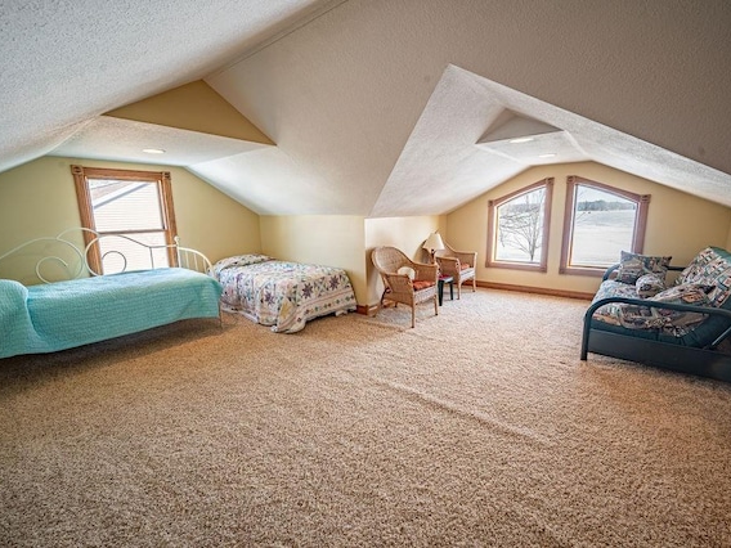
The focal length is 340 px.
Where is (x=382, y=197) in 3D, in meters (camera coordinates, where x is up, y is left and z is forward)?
(0.83, -0.18, 3.75)

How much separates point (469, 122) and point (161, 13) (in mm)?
2451

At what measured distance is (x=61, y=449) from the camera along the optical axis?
1.90 meters

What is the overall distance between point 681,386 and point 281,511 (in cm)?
280

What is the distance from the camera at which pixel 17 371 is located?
2835 mm

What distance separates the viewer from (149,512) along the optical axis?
150cm

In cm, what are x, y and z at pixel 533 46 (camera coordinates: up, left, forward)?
(119, -88, 184)

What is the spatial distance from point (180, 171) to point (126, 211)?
85 centimetres

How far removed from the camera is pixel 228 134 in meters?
3.17

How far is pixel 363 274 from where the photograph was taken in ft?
14.0

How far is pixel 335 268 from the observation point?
177 inches

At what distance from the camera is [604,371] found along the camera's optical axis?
9.11 feet

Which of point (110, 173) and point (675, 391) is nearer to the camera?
point (675, 391)

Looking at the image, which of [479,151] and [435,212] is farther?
[435,212]

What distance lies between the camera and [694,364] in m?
2.53

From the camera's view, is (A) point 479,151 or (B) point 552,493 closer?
(B) point 552,493

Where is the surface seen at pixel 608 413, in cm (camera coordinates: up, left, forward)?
(-88, -152, 221)

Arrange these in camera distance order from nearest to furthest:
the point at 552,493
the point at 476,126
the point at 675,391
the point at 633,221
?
the point at 552,493, the point at 675,391, the point at 476,126, the point at 633,221

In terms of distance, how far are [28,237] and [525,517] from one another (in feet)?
15.7

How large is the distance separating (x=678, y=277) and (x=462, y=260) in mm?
2525

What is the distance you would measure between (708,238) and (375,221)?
3869 mm

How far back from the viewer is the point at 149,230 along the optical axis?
4.30 m

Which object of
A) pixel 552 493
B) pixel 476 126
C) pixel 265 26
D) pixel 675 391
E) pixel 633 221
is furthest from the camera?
pixel 633 221
